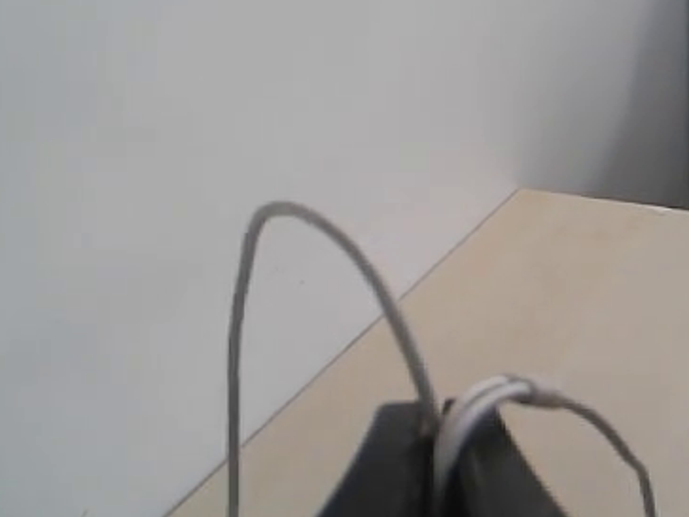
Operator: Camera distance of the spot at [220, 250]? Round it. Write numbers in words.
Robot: Fifty-six centimetres
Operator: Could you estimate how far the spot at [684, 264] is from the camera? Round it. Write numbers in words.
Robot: Seventy-two centimetres
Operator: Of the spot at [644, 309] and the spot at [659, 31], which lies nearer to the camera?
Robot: The spot at [644, 309]
